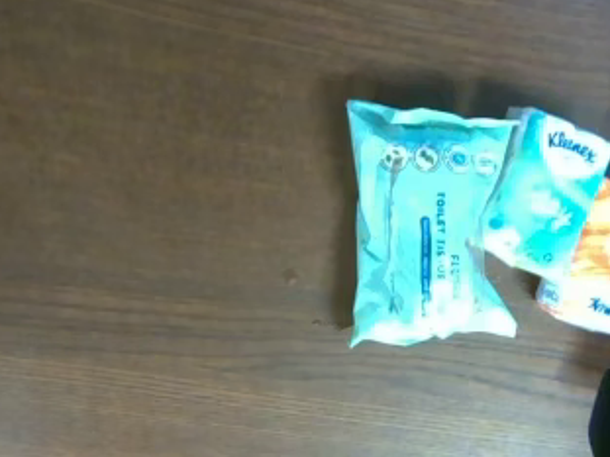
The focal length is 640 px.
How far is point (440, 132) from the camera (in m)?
0.308
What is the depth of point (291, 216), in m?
0.330
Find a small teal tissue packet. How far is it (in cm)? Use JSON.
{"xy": [430, 152], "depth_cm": 30.5}
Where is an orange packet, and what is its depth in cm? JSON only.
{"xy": [605, 299], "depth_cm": 32.4}
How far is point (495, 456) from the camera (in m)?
0.347
